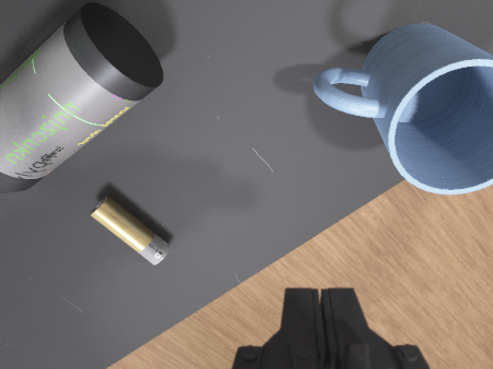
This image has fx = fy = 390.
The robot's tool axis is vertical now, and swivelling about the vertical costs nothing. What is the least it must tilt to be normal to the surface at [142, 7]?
0 degrees

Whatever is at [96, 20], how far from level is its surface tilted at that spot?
90 degrees

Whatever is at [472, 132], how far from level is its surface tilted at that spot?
90 degrees

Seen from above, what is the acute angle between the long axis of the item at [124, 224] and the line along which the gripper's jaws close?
49 degrees

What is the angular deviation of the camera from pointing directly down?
33 degrees

